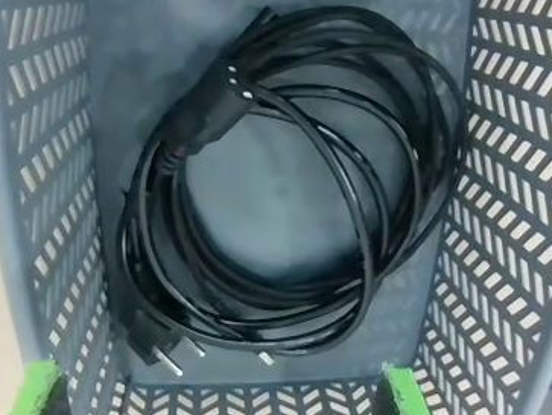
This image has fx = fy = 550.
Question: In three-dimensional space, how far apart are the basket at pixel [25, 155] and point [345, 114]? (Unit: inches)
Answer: 6.7

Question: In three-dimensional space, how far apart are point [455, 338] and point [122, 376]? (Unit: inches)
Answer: 8.3

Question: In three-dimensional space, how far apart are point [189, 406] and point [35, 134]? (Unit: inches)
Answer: 8.5

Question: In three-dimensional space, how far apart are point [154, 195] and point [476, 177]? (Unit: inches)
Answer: 6.8

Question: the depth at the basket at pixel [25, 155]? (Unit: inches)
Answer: 7.0

